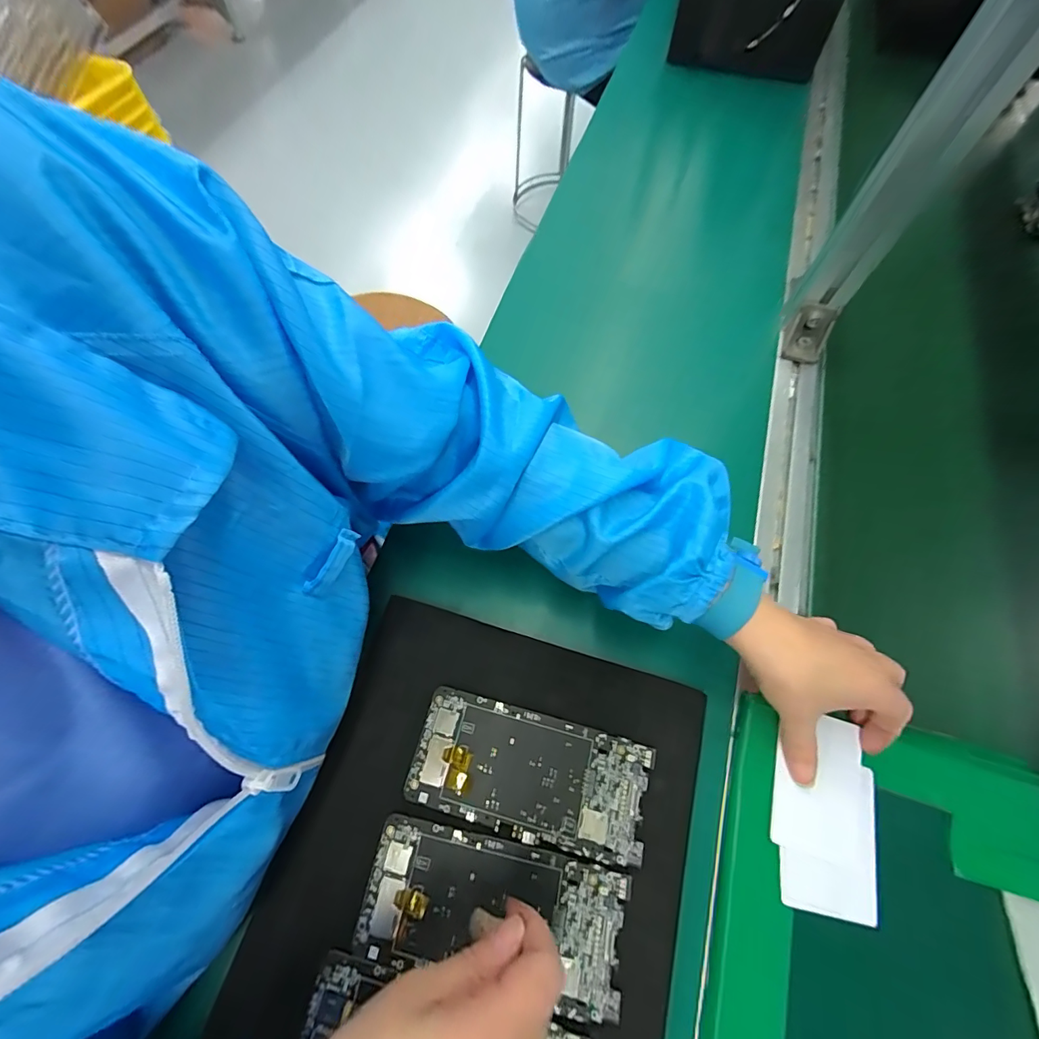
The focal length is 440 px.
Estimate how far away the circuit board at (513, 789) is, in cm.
29.8
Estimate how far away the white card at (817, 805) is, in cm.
29.2
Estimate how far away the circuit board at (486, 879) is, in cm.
26.9
